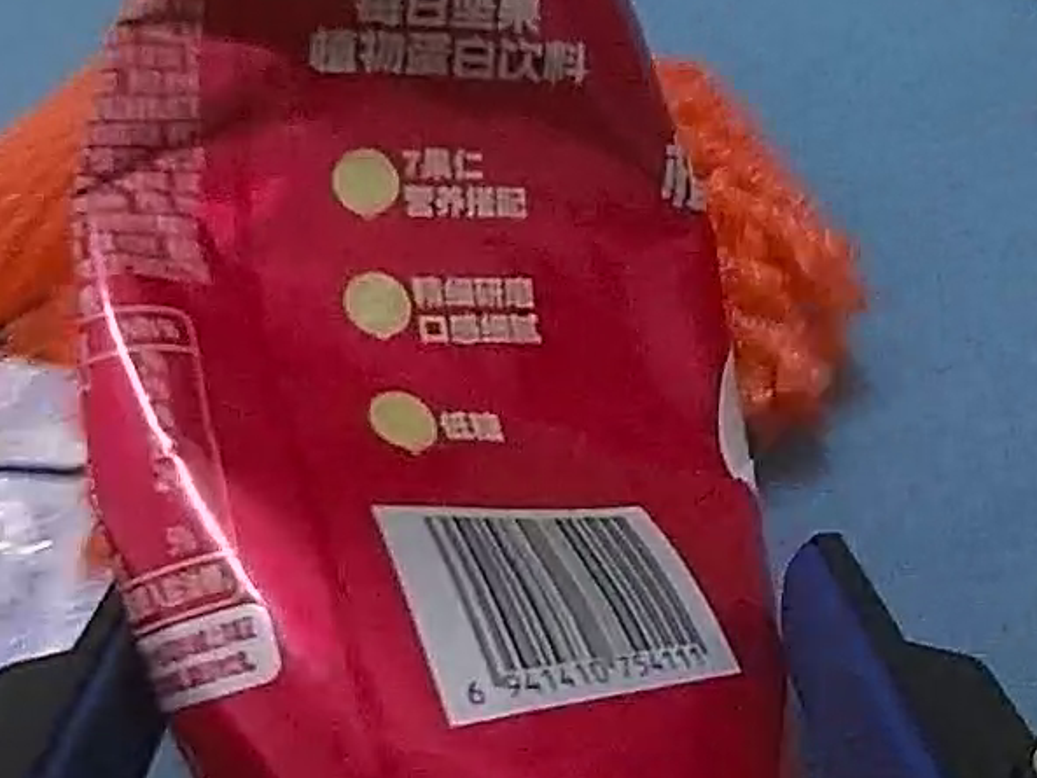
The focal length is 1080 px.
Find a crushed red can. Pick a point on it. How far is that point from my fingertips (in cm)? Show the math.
Where the fingertips would meet: at (495, 571), depth ≈ 12.9 cm
Crushed red can: at (418, 458), depth ≈ 9.9 cm
Forward = object depth − fingertip depth = 9.9 − 12.9 = -3.0 cm
Right of the fingertips ≈ -0.7 cm
Down from the fingertips ≈ -1.9 cm
Total distance = √(forward² + right² + down²) = √((-3.0)² + (-0.7)² + (-1.9)²) = 3.6 cm
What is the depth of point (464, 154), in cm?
11.0
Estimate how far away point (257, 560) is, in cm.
9.3
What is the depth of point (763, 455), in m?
0.150
